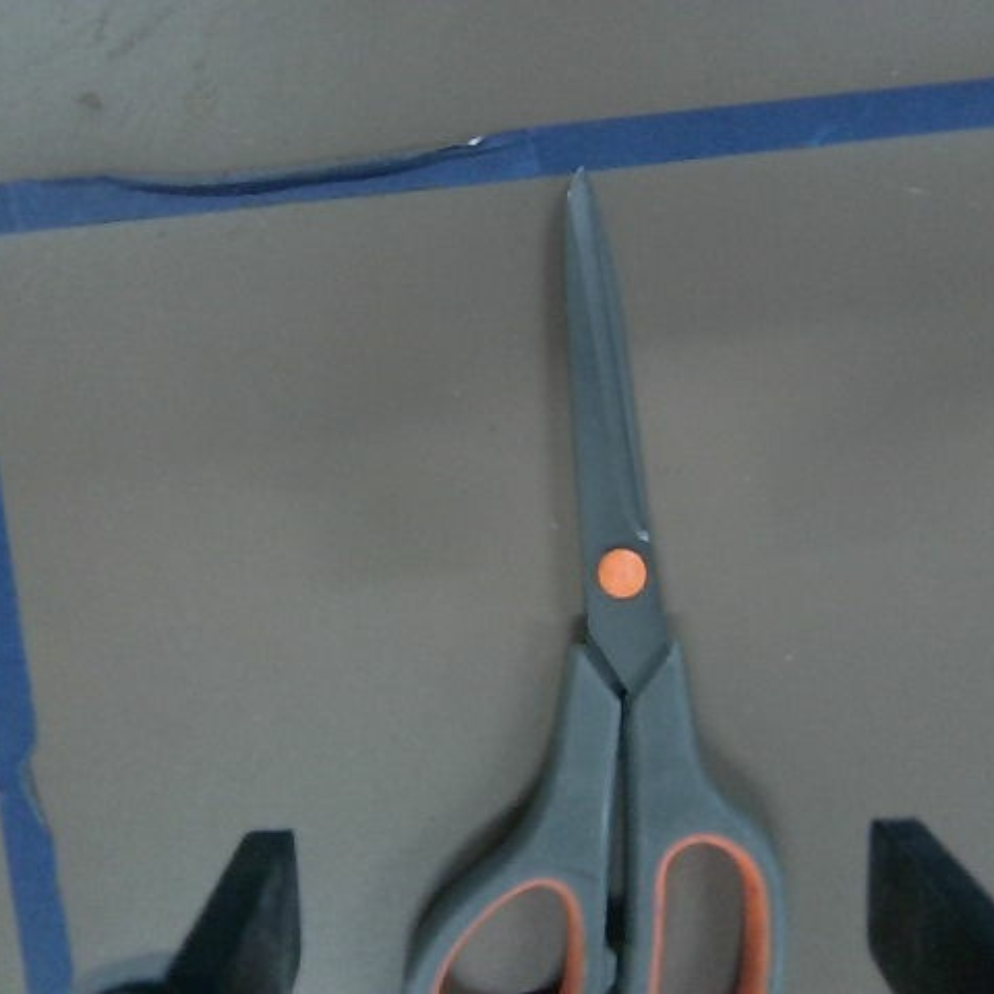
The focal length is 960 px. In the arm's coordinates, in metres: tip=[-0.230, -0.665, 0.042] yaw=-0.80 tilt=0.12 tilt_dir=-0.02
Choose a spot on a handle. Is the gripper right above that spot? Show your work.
Handle: at (558, 848)
Going straight down, the gripper lands at: (547, 772)
Gap right in the image ≈ 0.002 m
Gap up in the image ≈ -0.016 m
Image right, in the arm's axes = (cos(yaw), sin(yaw)) = (cos(-0.80), sin(-0.80)) = (0.697, -0.717)
Image up, in the arm's axes = (-sin(yaw), cos(yaw)) = (0.717, 0.697)
Move = gap right × image right + gap up × image up = 0.002 × (0.697, -0.717) + (-0.016) × (0.717, 0.697) = (-0.010, -0.013) m
Goal = tip + move = (-0.230, -0.665) + (-0.010, -0.013) = (-0.240, -0.678) m
Distance to move = √((-0.010)² + (-0.013)²) = 0.016 m
Lined up (within 0.02 m)? 0.016 < 0.02, so yes
